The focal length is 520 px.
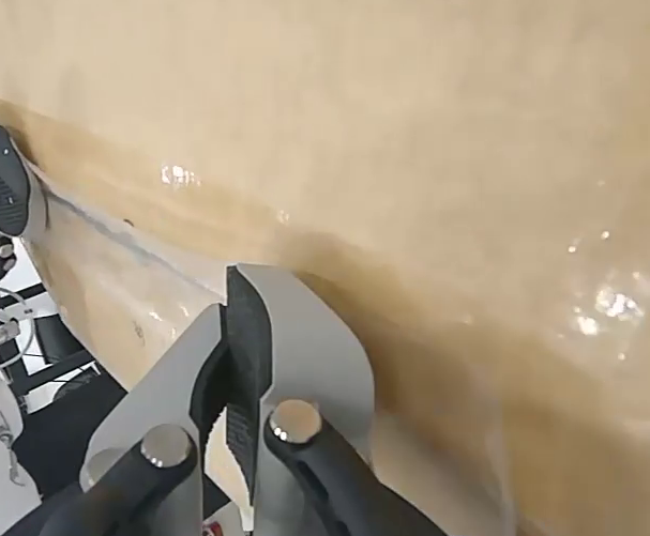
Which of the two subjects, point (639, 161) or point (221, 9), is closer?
point (639, 161)

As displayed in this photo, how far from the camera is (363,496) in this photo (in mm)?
72

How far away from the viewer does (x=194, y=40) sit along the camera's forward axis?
0.11 m

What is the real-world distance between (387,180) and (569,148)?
0.03m

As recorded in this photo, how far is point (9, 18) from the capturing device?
0.19 metres

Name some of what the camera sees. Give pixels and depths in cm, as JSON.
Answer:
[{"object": "box", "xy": [435, 32], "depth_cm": 7.6}]

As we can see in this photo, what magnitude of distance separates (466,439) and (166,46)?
107 mm

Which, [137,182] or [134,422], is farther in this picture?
[137,182]

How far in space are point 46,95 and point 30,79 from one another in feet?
0.05

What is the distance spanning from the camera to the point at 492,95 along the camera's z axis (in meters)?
0.07

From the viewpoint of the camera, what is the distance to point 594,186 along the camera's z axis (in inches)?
2.82

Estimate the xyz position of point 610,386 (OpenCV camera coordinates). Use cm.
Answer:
(3.8, 1.6, 7.5)

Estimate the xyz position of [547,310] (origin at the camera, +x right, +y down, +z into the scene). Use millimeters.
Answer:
(31, 6, 77)

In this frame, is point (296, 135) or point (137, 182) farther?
point (137, 182)

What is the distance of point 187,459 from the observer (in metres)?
0.08

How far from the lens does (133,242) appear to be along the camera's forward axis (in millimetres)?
172

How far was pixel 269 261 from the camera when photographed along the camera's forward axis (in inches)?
4.70

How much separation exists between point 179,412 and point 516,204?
0.211 ft
